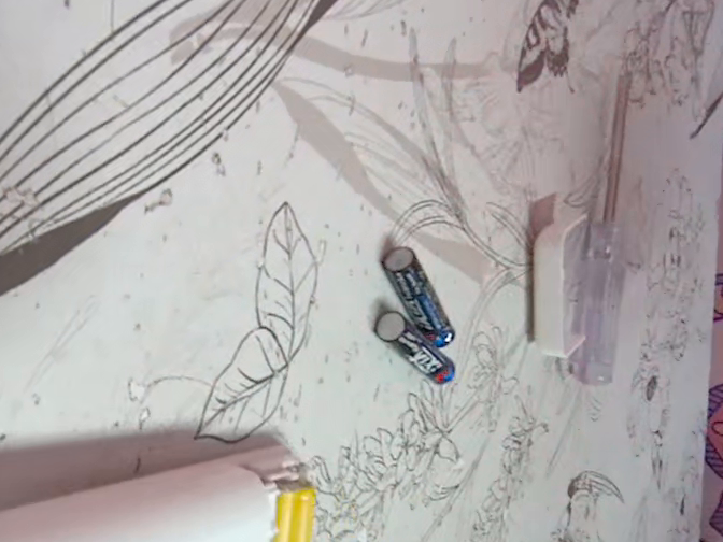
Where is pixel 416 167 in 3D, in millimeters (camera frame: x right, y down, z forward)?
(15, -33, 276)

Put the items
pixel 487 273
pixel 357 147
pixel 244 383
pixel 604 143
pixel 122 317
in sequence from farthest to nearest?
pixel 604 143, pixel 487 273, pixel 357 147, pixel 244 383, pixel 122 317

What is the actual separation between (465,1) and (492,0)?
24 millimetres

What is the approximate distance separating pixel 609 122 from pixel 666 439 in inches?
10.14

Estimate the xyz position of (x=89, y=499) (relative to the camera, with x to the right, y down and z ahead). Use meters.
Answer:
(-0.055, 0.045, 0.144)

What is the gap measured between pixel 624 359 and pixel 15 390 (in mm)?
433

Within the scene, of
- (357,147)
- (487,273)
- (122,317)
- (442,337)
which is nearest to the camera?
(122,317)

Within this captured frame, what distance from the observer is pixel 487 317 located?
0.34 meters

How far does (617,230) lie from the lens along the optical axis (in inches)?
18.90

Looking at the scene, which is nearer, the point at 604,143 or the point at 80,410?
the point at 80,410

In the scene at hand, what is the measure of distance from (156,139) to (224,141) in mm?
24

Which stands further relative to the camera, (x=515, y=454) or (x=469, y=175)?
(x=515, y=454)

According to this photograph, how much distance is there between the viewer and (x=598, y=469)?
48.9cm

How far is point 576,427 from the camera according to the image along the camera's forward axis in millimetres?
450

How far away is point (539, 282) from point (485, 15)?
11.7cm

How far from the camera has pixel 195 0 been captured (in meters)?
0.17

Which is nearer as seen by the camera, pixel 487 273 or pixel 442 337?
pixel 442 337

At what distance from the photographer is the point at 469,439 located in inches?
13.09

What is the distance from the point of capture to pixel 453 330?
31.1cm

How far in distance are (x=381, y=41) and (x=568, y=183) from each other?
18.3 centimetres

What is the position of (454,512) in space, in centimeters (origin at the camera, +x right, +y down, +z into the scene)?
(3.2, 9.0, 32.5)

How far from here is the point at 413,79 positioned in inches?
10.61

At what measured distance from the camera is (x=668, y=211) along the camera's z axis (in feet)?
1.89
